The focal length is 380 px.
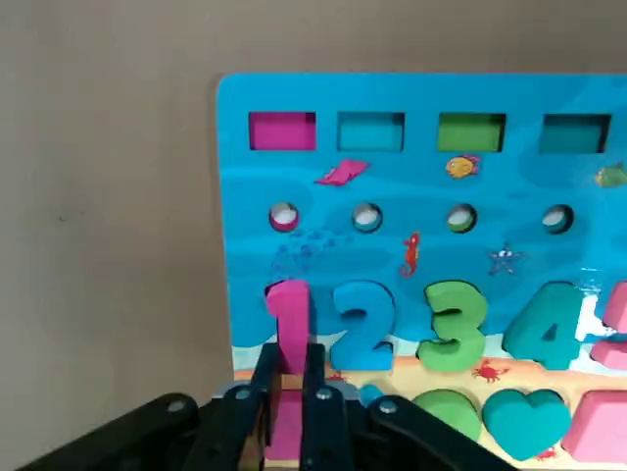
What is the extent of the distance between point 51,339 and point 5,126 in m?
0.092

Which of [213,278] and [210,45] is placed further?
[213,278]

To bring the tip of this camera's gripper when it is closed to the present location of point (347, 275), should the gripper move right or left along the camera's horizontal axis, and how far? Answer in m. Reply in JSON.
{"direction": "right", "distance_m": 0.021}

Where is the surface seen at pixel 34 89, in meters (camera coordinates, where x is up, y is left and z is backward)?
(0.057, 0.106, -0.143)

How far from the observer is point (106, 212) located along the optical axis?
15.5cm

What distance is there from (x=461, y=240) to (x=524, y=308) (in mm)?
42

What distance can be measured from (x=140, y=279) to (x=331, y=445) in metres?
0.117

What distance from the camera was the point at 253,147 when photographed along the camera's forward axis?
14.5 cm

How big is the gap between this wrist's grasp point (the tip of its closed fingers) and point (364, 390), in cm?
3.7

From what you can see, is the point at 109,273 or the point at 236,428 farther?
the point at 109,273

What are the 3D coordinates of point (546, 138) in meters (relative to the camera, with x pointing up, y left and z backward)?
(0.039, -0.088, -0.144)

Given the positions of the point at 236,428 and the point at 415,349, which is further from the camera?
the point at 415,349

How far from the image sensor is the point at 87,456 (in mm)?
84

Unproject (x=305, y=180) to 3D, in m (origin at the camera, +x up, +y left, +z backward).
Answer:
(0.023, 0.004, -0.147)

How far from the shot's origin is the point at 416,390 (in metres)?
0.171

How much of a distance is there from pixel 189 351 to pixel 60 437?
0.083 metres

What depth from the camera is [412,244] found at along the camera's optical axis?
15.3 cm

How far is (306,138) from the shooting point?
144 millimetres

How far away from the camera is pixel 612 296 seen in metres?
0.158

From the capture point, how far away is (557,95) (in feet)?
0.453

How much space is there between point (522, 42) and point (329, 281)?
4.50 inches

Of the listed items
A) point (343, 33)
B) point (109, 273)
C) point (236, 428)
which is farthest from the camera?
point (109, 273)

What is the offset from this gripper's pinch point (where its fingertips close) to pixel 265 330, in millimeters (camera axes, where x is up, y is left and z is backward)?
(12, 13, -8)

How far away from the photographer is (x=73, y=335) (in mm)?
170

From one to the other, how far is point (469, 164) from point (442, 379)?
0.095 meters

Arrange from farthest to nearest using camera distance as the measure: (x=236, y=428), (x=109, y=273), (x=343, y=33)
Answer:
(x=109, y=273) → (x=343, y=33) → (x=236, y=428)

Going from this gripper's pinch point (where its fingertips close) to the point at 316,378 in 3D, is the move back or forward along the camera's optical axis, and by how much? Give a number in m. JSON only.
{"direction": "back", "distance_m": 0.036}
